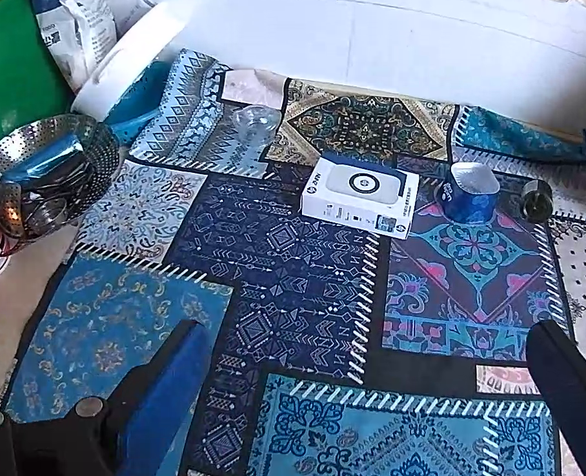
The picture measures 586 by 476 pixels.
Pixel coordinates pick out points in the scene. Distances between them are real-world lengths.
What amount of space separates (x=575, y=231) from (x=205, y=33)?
56.6cm

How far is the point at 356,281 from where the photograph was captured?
1.209 feet

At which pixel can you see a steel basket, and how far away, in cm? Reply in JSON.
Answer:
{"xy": [44, 178], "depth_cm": 37.5}

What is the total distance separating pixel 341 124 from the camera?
0.529 meters

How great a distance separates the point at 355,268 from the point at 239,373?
14.8 cm

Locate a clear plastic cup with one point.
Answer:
(254, 120)

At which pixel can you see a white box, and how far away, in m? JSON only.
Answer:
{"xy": [361, 193], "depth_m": 0.398}

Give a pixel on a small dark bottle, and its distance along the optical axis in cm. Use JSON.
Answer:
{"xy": [534, 199], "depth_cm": 38.0}

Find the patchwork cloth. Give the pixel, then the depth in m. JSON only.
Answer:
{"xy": [303, 288], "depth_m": 0.364}

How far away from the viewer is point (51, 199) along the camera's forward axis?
370 millimetres

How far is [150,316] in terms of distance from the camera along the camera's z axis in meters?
0.345

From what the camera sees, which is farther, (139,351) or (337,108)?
(337,108)

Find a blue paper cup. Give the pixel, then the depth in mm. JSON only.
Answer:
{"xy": [467, 191], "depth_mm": 387}

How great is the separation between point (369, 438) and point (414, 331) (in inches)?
4.16

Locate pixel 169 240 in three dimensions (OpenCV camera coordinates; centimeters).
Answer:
(-12.9, 0.4, 40.1)

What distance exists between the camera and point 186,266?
381 millimetres

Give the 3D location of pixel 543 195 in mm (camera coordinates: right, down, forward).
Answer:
(273, -45, 374)

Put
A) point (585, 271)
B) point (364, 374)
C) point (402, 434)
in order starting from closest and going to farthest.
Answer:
point (402, 434) → point (364, 374) → point (585, 271)

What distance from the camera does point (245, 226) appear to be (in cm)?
41.3

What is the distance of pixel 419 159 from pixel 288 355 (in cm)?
30.5

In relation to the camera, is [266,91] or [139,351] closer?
[139,351]

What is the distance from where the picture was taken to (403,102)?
0.490 metres

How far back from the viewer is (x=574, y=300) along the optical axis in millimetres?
339
